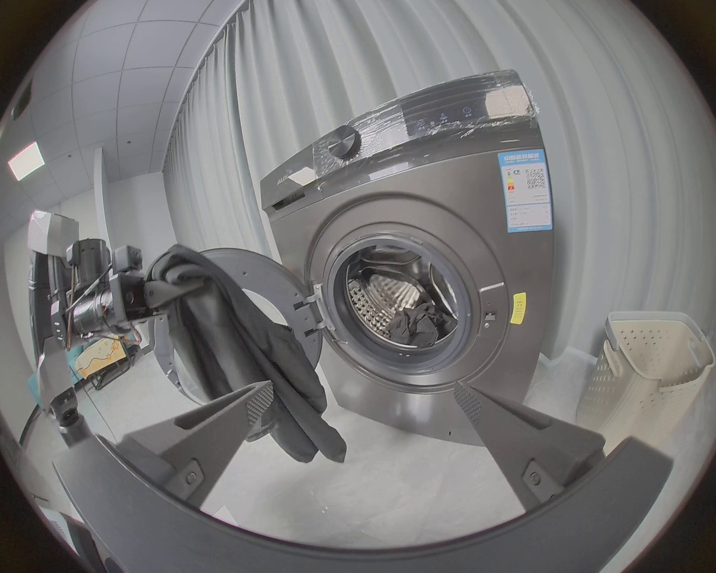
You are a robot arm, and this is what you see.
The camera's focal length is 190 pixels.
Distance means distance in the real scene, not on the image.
* **the spot at (x=275, y=331) → the spot at (x=329, y=322) length:** 0.287 meters
* **the spot at (x=266, y=230) → the spot at (x=442, y=224) length:** 1.161 meters
* **the spot at (x=505, y=349) → the spot at (x=339, y=252) length:** 0.372 meters
* **the spot at (x=266, y=230) or the spot at (x=329, y=322) farther away:** the spot at (x=266, y=230)
* **the spot at (x=339, y=252) distance from lens:** 0.400 meters
